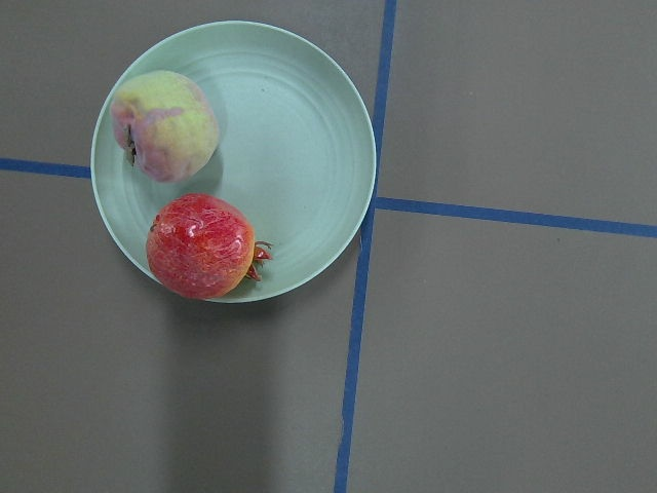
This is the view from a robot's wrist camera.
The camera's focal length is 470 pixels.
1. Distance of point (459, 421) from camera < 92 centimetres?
Yes
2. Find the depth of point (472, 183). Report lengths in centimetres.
41.6
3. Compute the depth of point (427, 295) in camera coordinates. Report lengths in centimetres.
40.9
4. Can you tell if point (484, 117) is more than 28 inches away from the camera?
No
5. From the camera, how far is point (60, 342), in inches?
15.8
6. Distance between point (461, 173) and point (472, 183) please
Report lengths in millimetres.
13
